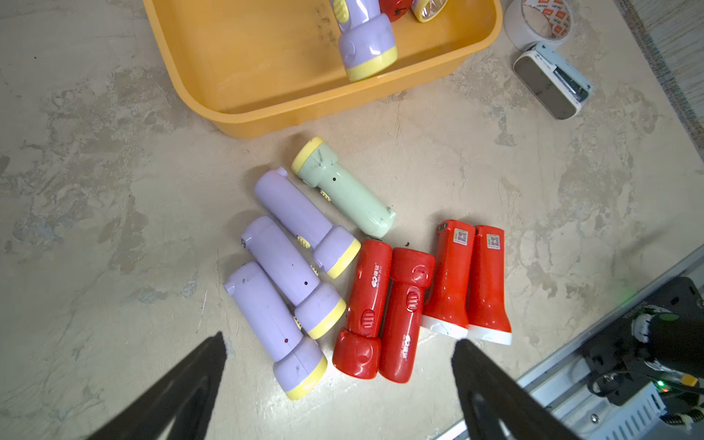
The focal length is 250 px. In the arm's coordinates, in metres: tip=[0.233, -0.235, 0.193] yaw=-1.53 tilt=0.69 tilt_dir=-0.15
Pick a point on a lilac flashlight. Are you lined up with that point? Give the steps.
Lilac flashlight: at (336, 246)
Going straight down, the gripper lands at: (319, 305)
Error right in the image ≈ 0.015 m
Error up in the image ≈ 0.050 m
Image right, in the arm's axes = (cos(yaw), sin(yaw)) = (cos(-1.53), sin(-1.53)) = (0.041, -0.999)
Image up, in the arm's axes = (-sin(yaw), cos(yaw)) = (0.999, 0.041)
Move = error right × image right + error up × image up = 0.015 × (0.041, -0.999) + 0.050 × (0.999, 0.041) = (0.051, -0.013) m
New position = tip + move = (0.233, -0.235) + (0.051, -0.013) = (0.284, -0.248) m
Length of the move = √(0.051² + (-0.013)²) = 0.053 m
Lined up (within 0.02 m)? 0.053 ≥ 0.02, so no
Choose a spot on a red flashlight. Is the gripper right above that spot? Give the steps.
Red flashlight: at (411, 263)
Going straight down, the gripper lands at: (319, 305)
Error right in the image ≈ 0.092 m
Error up in the image ≈ 0.035 m
Image right, in the arm's axes = (cos(yaw), sin(yaw)) = (cos(-1.53), sin(-1.53)) = (0.041, -0.999)
Image up, in the arm's axes = (-sin(yaw), cos(yaw)) = (0.999, 0.041)
Move = error right × image right + error up × image up = 0.092 × (0.041, -0.999) + 0.035 × (0.999, 0.041) = (0.039, -0.090) m
New position = tip + move = (0.233, -0.235) + (0.039, -0.090) = (0.272, -0.325) m
Length of the move = √(0.039² + (-0.090)²) = 0.098 m
Lined up (within 0.02 m)? 0.098 ≥ 0.02, so no
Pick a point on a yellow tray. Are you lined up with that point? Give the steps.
Yellow tray: at (253, 60)
Going straight down, the gripper lands at: (319, 305)
Error right in the image ≈ -0.079 m
Error up in the image ≈ 0.259 m
Image right, in the arm's axes = (cos(yaw), sin(yaw)) = (cos(-1.53), sin(-1.53)) = (0.041, -0.999)
Image up, in the arm's axes = (-sin(yaw), cos(yaw)) = (0.999, 0.041)
Move = error right × image right + error up × image up = -0.079 × (0.041, -0.999) + 0.259 × (0.999, 0.041) = (0.256, 0.090) m
New position = tip + move = (0.233, -0.235) + (0.256, 0.090) = (0.489, -0.145) m
Length of the move = √(0.256² + 0.090²) = 0.271 m
Lined up (within 0.02 m)? 0.271 ≥ 0.02, so no
